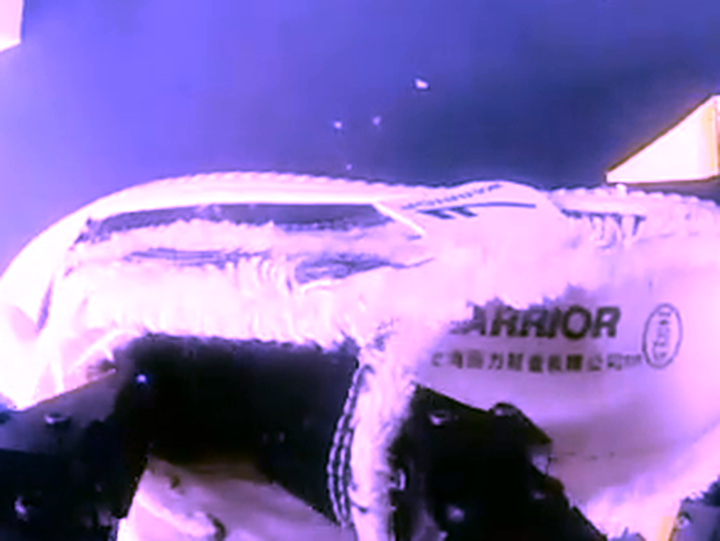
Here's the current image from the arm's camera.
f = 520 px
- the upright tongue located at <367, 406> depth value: 0.08 m
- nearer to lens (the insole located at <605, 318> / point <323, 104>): The insole located at <605, 318>
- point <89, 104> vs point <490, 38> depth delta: 0.04 m
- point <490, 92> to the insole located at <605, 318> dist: 0.08 m
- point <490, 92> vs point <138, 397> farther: Point <490, 92>
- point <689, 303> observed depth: 0.12 m
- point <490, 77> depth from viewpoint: 0.15 m
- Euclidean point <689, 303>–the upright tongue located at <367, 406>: 0.10 m
